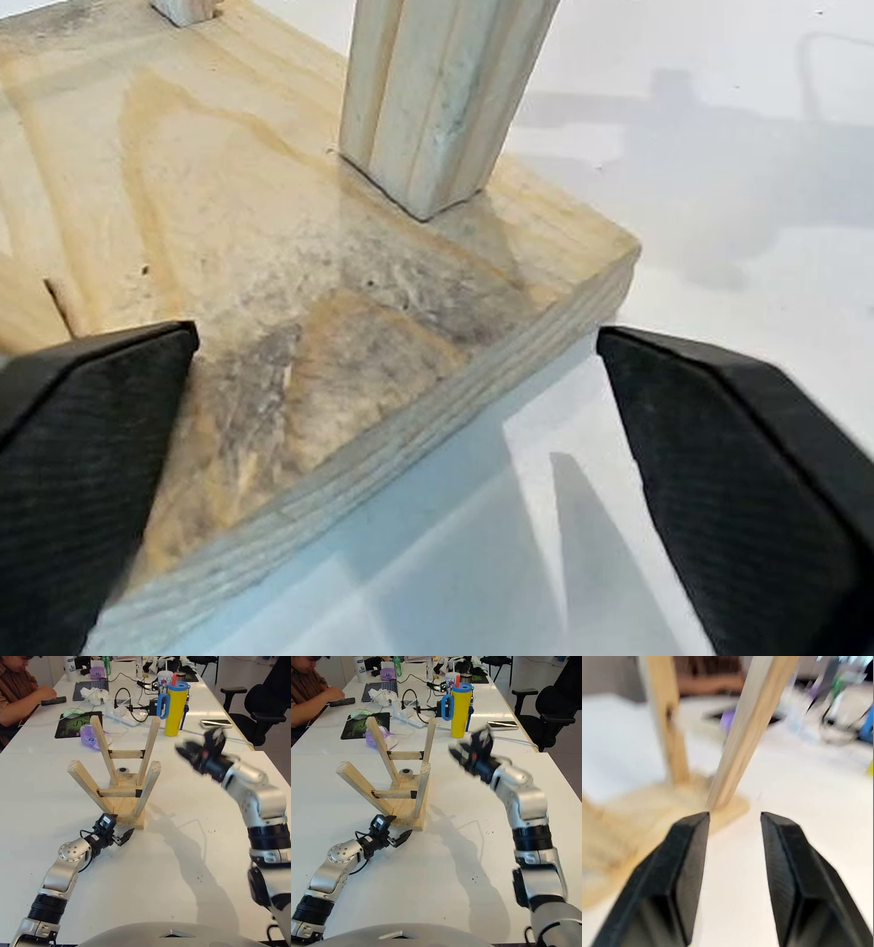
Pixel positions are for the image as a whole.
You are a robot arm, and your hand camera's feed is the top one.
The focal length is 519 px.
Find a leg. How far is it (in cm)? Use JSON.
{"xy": [459, 25], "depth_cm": 9.7}
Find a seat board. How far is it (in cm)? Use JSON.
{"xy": [263, 285], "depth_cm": 11.1}
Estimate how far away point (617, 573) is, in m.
0.10
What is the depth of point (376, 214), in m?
0.12
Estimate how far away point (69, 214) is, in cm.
12.9
